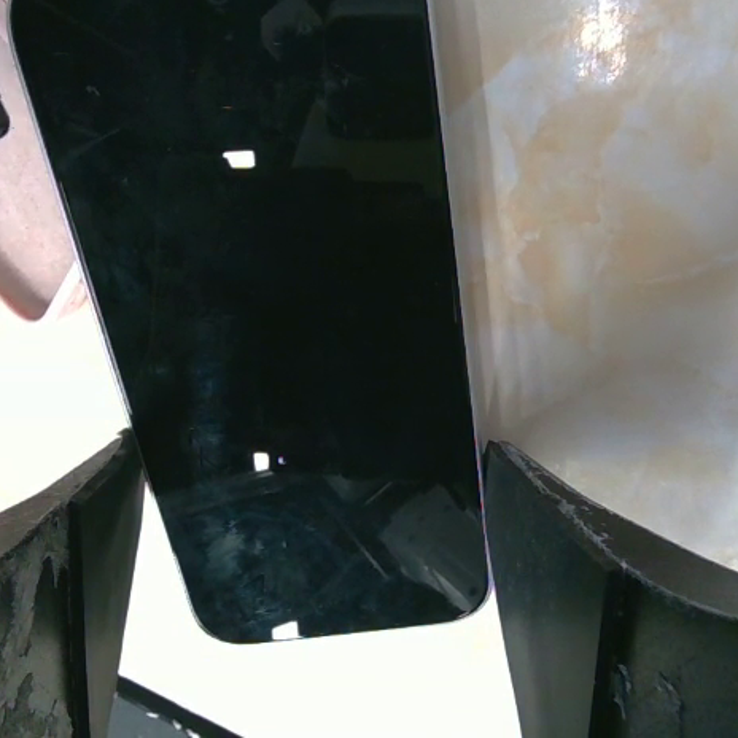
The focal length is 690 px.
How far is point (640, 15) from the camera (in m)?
0.10
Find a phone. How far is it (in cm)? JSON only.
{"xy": [268, 261], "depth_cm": 12.8}
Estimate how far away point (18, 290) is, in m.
0.21
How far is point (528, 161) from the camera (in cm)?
12.1
